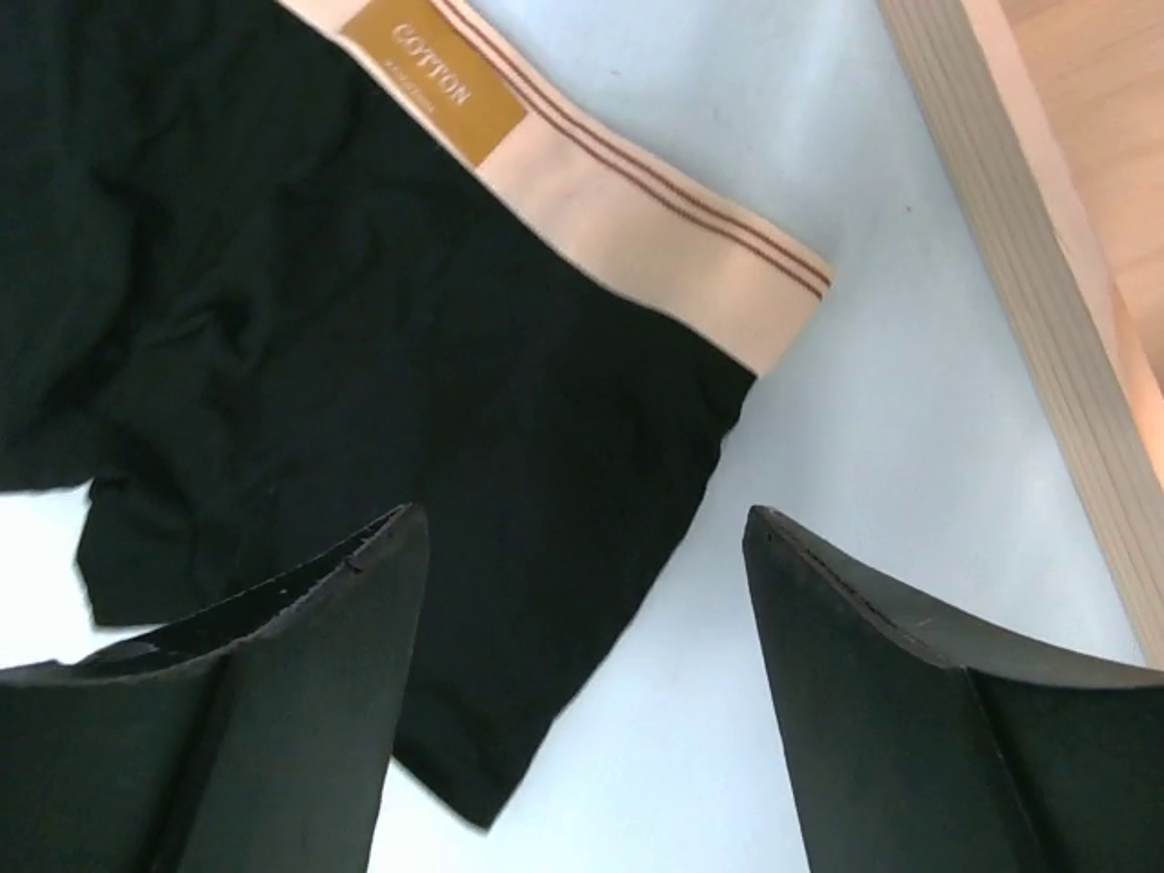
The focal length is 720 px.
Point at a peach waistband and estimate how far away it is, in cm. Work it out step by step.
Position in the image: (661, 240)
Opposite edges: (509, 206), (580, 109)
Size in the image = sqrt((580 - 509)**2 + (206 - 109)**2) = 120 px
Actual size ~ 3.5 cm
Depth = focal length * actual size / size in the image = 720 * 3.5 / 120 = 21.0 cm
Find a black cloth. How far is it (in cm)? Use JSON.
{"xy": [280, 328], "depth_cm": 22.3}
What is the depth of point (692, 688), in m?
0.219
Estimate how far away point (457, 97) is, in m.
0.213
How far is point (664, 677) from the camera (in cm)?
22.1
